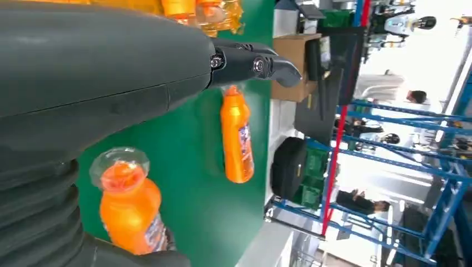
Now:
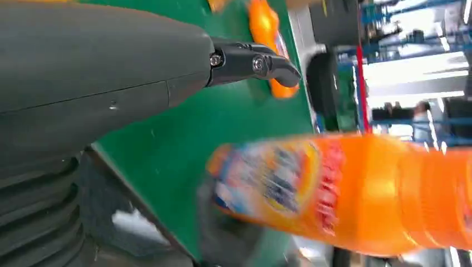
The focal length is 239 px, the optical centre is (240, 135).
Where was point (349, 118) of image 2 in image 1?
[314, 194]
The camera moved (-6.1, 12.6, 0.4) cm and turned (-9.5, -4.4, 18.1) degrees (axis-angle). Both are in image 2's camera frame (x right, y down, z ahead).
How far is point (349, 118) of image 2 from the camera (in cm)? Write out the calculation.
Match in image 1: (314, 194)
Lens distortion: small
Corrected for the turn = (314, 194) rotated by (9.5, 4.4, -18.1) degrees = (342, 126)
Shift in y = 126 - 118 = 8 px, too small to triangulate
Depth by eye: about 303.2 cm
